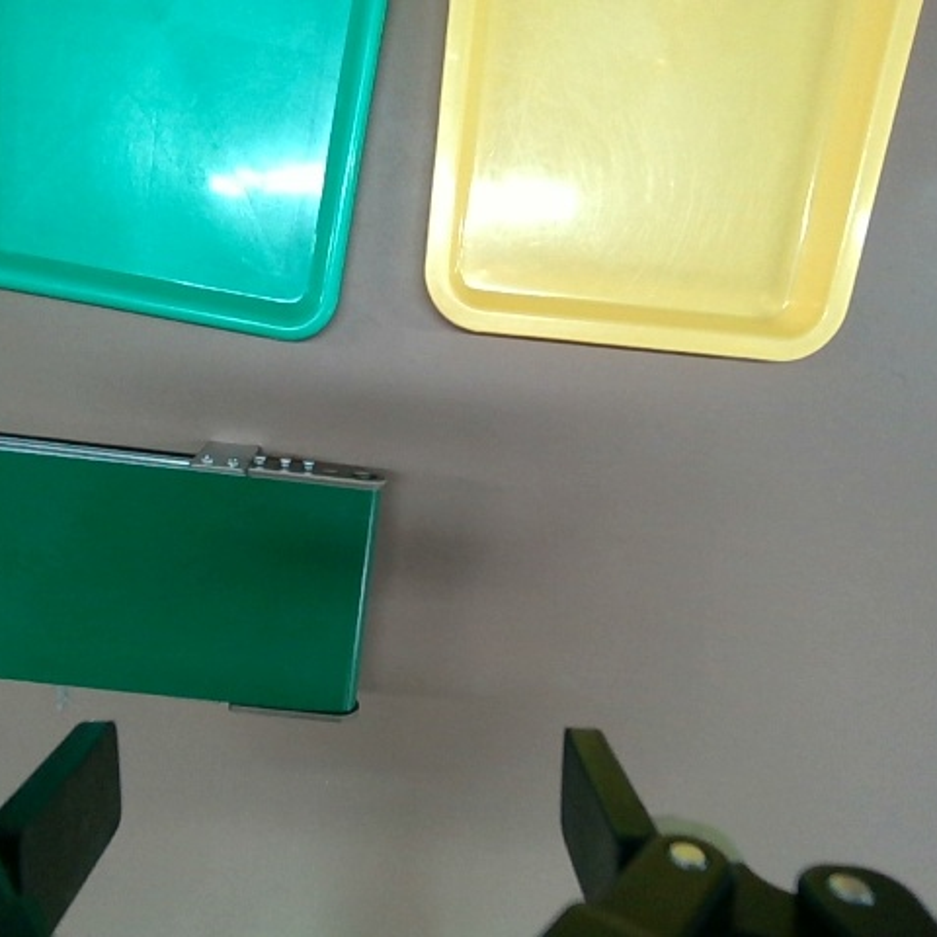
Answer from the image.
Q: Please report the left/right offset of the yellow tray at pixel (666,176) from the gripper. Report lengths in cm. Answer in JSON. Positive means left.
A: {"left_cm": -18.2}
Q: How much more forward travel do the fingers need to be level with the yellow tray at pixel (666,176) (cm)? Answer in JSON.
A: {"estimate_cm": 32.9}
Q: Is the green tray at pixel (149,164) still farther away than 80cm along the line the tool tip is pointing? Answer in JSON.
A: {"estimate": false}
